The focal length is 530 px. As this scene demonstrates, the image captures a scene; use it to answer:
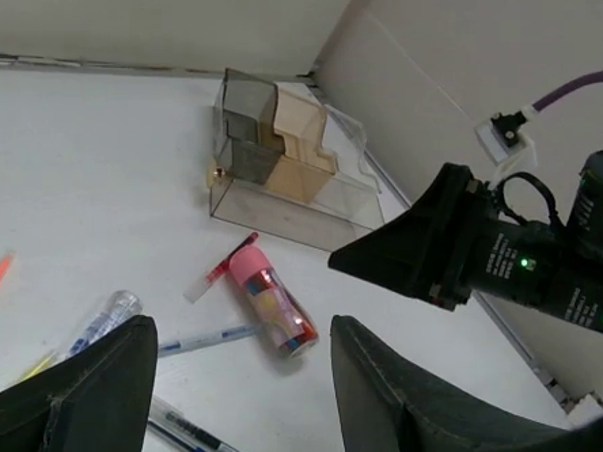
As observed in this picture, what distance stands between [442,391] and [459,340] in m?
0.695

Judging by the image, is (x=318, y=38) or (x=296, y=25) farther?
(x=318, y=38)

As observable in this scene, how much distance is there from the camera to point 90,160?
60.2 centimetres

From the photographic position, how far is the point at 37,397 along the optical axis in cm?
8.3

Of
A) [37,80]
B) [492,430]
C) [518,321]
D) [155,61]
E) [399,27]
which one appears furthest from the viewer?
[399,27]

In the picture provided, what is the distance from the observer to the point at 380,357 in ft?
0.349

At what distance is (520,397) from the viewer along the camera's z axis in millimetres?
729

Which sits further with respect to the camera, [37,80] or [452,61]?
[452,61]

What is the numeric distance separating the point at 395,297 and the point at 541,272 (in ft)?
1.231

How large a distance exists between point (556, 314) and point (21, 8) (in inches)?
25.68

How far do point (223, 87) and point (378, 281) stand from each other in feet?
1.429

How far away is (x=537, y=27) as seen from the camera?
0.783 meters

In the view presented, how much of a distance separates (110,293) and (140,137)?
0.818ft

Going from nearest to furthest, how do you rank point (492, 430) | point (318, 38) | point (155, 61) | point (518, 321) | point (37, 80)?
1. point (492, 430)
2. point (37, 80)
3. point (155, 61)
4. point (518, 321)
5. point (318, 38)

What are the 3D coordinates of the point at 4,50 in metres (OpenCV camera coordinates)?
(-0.371, -0.219, 0.652)

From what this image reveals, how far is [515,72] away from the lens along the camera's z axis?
2.670 ft

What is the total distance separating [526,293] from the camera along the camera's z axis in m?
0.369

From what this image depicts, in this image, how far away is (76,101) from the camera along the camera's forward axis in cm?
65.7

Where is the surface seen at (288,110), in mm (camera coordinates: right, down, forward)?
(-21, -173, 819)

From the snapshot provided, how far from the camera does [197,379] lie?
48.7 cm

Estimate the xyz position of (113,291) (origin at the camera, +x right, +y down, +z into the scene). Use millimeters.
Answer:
(-183, 63, 503)

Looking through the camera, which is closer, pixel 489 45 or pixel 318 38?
pixel 489 45

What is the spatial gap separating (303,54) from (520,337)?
24.39 inches
